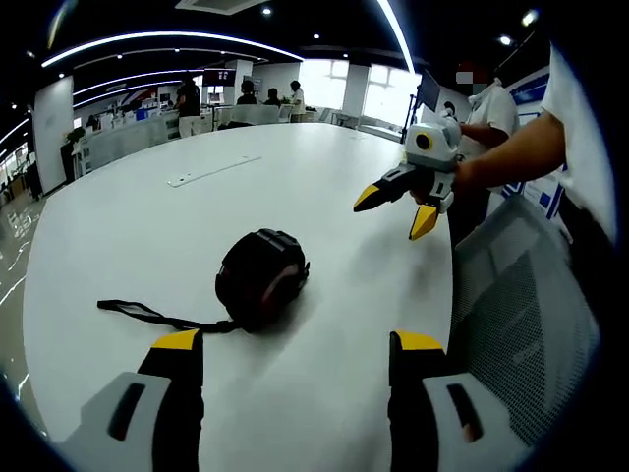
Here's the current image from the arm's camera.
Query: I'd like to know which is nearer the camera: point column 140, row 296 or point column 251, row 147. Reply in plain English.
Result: Should be point column 140, row 296.
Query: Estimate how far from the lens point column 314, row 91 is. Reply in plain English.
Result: About 487.3 cm from the camera.
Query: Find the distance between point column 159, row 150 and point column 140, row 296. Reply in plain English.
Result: Somewhere around 77.7 cm.
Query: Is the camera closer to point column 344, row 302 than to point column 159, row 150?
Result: Yes.
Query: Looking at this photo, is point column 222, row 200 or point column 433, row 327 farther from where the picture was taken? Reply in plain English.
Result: I'd go with point column 222, row 200.
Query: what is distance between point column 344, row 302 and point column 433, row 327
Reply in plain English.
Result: I'd say 12.2 cm.
